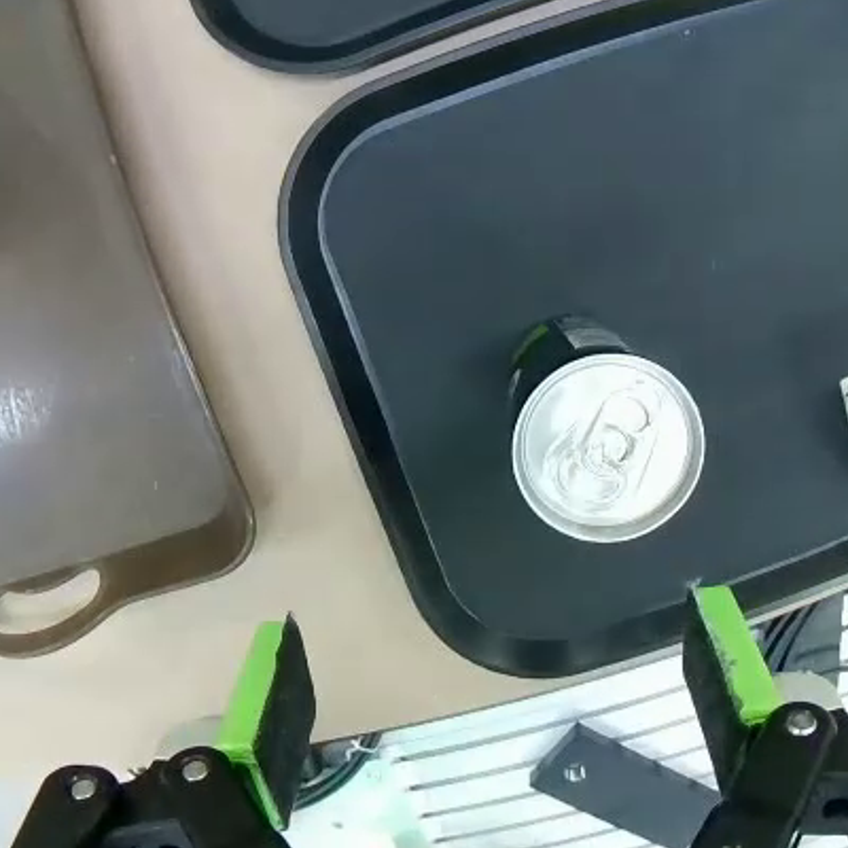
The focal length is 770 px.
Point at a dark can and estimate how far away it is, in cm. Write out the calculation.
Pixel: (609, 444)
Edges: (511, 430), (702, 430)
Apparent size = 702 - 511 = 191 px
Physical size ~ 5.2 cm
Distance = focal length * physical size / apparent size = 770 * 5.2 / 191 = 21.0 cm
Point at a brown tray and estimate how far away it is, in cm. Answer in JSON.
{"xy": [28, 344], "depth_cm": 33.3}
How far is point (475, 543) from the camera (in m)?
0.33
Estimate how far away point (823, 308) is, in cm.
29.4
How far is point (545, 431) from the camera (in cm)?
20.2
